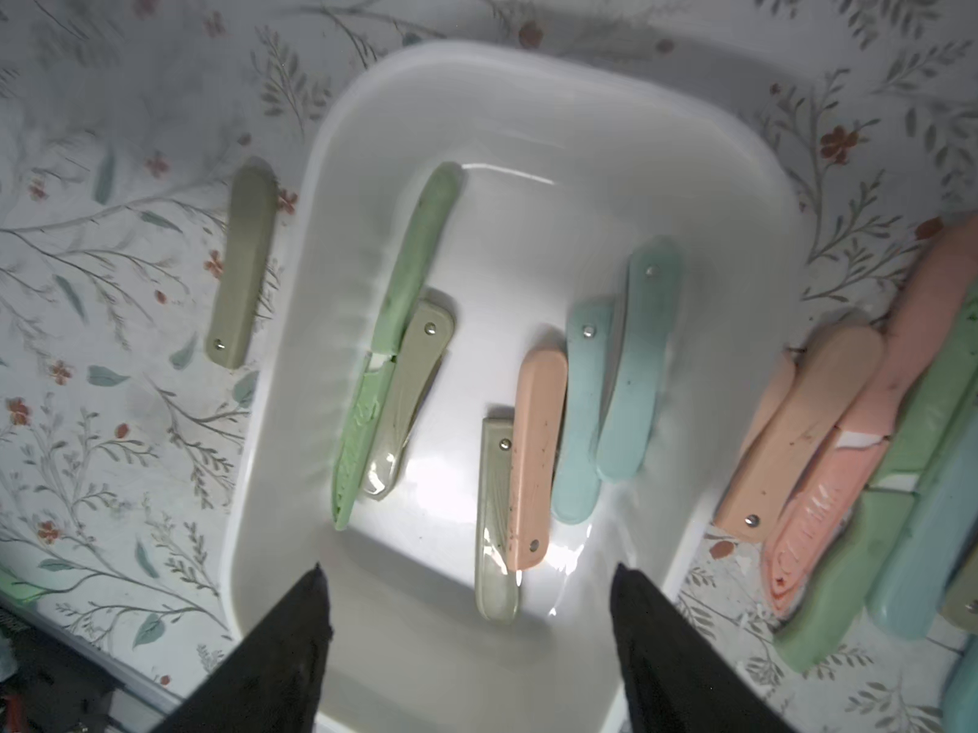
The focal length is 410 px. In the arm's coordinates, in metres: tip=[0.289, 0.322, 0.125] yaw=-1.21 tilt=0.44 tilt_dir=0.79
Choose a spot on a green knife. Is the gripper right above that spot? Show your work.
Green knife: at (441, 192)
Where the gripper would land: (519, 463)
Error right in the picture ≈ -0.039 m
Error up in the picture ≈ 0.116 m
Picture right, in the arm's axes = (cos(yaw), sin(yaw)) = (cos(-1.21), sin(-1.21)) = (0.353, -0.936)
Picture up, in the arm's axes = (-sin(yaw), cos(yaw)) = (0.936, 0.353)
Move = error right × picture right + error up × picture up = -0.039 × (0.353, -0.936) + 0.116 × (0.936, 0.353) = (0.095, 0.077) m
Goal = tip + move = (0.289, 0.322) + (0.095, 0.077) = (0.384, 0.399) m
Length of the move = √(0.095² + 0.077²) = 0.122 m
Lined up (within 0.02 m)? 0.122 ≥ 0.02, so no
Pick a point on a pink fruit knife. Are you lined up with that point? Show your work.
Pink fruit knife: at (958, 245)
Where the gripper would land: (519, 463)
Error right in the picture ≈ 0.166 m
Error up in the picture ≈ 0.087 m
Picture right, in the arm's axes = (cos(yaw), sin(yaw)) = (cos(-1.21), sin(-1.21)) = (0.353, -0.936)
Picture up, in the arm's axes = (-sin(yaw), cos(yaw)) = (0.936, 0.353)
Move = error right × picture right + error up × picture up = 0.166 × (0.353, -0.936) + 0.087 × (0.936, 0.353) = (0.140, -0.125) m
Goal = tip + move = (0.289, 0.322) + (0.140, -0.125) = (0.429, 0.197) m
Length of the move = √(0.140² + (-0.125)²) = 0.188 m
Lined up (within 0.02 m)? 0.188 ≥ 0.02, so no
